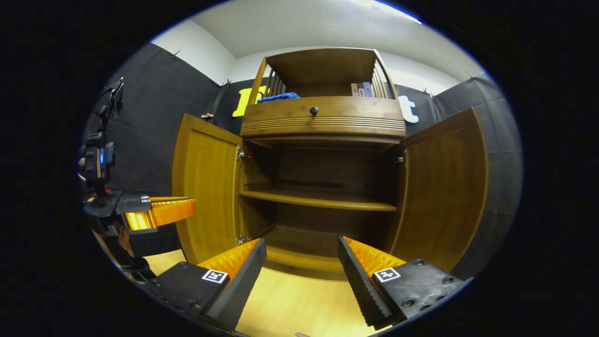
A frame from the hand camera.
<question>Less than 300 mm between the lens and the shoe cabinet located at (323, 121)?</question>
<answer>nope</answer>
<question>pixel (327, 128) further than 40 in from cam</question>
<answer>nope</answer>
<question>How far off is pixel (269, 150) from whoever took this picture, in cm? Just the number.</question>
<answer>76</answer>
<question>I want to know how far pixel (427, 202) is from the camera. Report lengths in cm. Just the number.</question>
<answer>23</answer>
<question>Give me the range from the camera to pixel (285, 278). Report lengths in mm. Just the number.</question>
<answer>464</answer>
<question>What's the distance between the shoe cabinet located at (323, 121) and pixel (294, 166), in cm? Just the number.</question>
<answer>47</answer>
